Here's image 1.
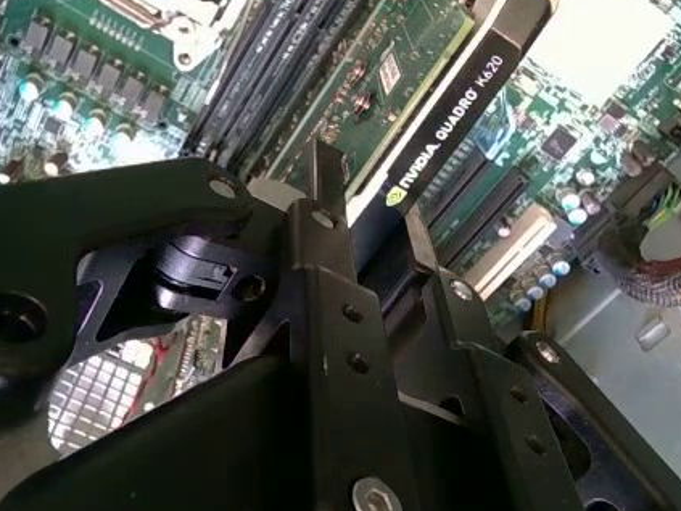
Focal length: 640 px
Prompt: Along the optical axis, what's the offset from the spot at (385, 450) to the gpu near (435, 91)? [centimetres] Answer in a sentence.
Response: Relative to the spot at (385, 450), the gpu near (435, 91) is further back by 4.8 centimetres.

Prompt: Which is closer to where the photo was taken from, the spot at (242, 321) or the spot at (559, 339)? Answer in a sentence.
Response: Checking the spot at (242, 321) against the spot at (559, 339), the one with less depth is the spot at (242, 321).

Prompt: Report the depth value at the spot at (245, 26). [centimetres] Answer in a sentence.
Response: From where the picture was taken, the spot at (245, 26) is about 24.5 centimetres away.

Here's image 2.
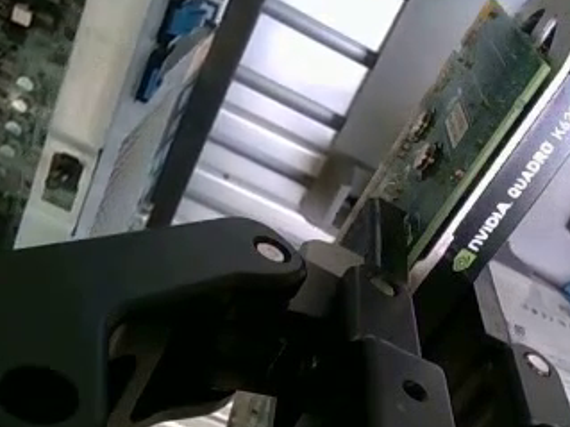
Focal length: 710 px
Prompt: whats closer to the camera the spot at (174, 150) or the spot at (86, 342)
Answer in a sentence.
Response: In this photo, of the spot at (174, 150) and the spot at (86, 342), the one closer to the camera is the spot at (86, 342).

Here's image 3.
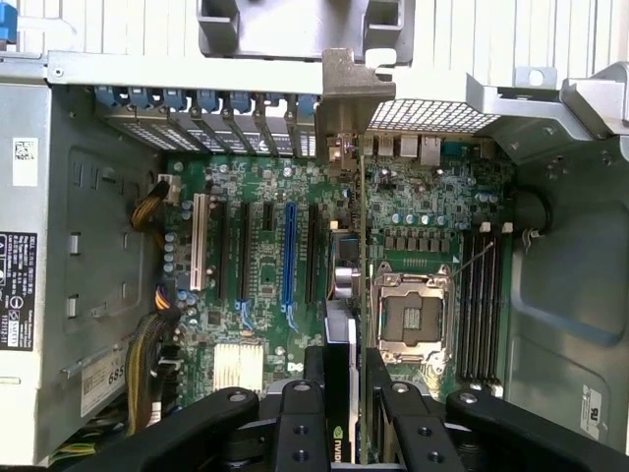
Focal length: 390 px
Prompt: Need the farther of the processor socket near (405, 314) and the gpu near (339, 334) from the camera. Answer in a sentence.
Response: When the processor socket near (405, 314) and the gpu near (339, 334) are compared by camera distance, the farther is the processor socket.

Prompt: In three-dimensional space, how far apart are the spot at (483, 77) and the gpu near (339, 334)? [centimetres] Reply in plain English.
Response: Straight-line distance, the spot at (483, 77) to the gpu near (339, 334): 34.3 centimetres.

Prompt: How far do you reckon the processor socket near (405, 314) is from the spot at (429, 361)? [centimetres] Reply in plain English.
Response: Straight-line distance, the processor socket near (405, 314) to the spot at (429, 361): 4.9 centimetres.

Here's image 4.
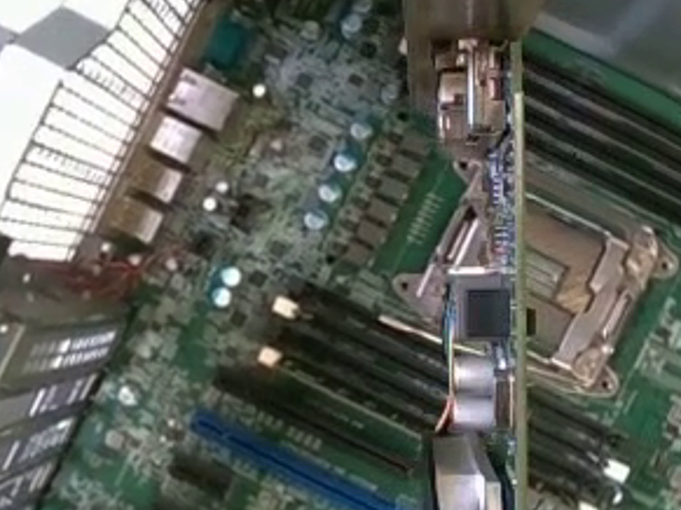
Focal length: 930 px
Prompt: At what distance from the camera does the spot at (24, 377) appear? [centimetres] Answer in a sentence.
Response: As far as I can tell, the spot at (24, 377) is 30.2 centimetres from the camera.

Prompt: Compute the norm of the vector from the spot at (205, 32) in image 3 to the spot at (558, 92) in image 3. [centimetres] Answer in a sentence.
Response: From the spot at (205, 32) in image 3 to the spot at (558, 92) in image 3 it is 28.8 centimetres.

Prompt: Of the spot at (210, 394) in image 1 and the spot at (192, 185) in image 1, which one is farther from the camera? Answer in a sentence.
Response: Of the spot at (192, 185) in image 1 and the spot at (210, 394) in image 1, the one farther from the camera is the spot at (192, 185) in image 1.

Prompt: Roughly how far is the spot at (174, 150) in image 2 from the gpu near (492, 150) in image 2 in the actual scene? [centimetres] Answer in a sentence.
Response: The Euclidean distance from the spot at (174, 150) in image 2 to the gpu near (492, 150) in image 2 measures 28.4 centimetres.

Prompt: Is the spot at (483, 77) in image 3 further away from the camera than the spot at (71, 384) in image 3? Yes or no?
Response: Yes.

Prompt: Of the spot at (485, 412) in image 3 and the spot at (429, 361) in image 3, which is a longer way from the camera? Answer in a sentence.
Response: Of the spot at (485, 412) in image 3 and the spot at (429, 361) in image 3, the more remote from the camera is the spot at (429, 361) in image 3.

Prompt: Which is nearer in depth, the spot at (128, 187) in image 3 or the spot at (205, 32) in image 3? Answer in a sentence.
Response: Comparing how far the spot at (128, 187) in image 3 and the spot at (205, 32) in image 3 are from the camera, the nearer is the spot at (128, 187) in image 3.

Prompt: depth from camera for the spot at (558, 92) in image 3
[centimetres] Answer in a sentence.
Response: The spot at (558, 92) in image 3 is at a depth of 22.3 centimetres.

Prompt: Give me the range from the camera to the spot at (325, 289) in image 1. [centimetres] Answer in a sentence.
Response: In camera coordinates, the spot at (325, 289) in image 1 has a depth of 9.5 centimetres.

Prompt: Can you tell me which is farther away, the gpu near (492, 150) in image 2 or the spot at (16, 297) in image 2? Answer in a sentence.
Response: As for the gpu near (492, 150) in image 2 and the spot at (16, 297) in image 2, the farther away is the gpu near (492, 150) in image 2.

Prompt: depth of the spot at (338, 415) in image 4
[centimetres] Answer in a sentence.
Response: Relative to the camera, the spot at (338, 415) in image 4 sits at a depth of 37.9 centimetres.

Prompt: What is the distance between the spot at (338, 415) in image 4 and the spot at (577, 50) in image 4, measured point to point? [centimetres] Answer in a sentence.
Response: The Euclidean distance from the spot at (338, 415) in image 4 to the spot at (577, 50) in image 4 measures 18.0 centimetres.

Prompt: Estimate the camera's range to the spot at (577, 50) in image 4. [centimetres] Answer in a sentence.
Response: The estimated depth of the spot at (577, 50) in image 4 from the camera is 37.9 centimetres.

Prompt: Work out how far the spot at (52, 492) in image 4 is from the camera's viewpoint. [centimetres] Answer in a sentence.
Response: From the lens, the spot at (52, 492) in image 4 is about 38.9 centimetres away.

